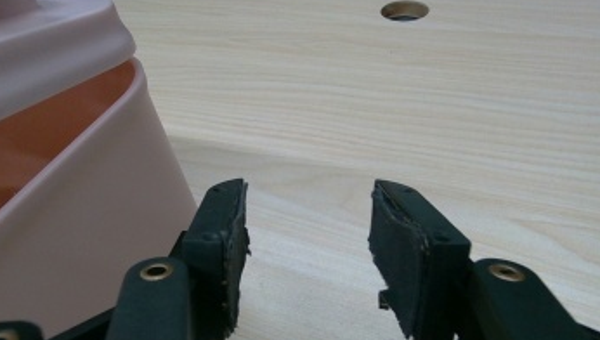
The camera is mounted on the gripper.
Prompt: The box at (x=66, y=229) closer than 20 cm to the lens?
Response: Yes.

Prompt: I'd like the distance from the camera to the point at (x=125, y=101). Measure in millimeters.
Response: Roughly 122 mm.

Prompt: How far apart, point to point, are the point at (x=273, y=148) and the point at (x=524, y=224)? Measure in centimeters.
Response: Roughly 16.9 cm.

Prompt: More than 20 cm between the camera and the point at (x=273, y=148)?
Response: Yes.

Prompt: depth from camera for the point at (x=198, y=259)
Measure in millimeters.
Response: Roughly 73 mm.

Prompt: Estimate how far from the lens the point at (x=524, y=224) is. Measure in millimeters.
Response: Roughly 221 mm.

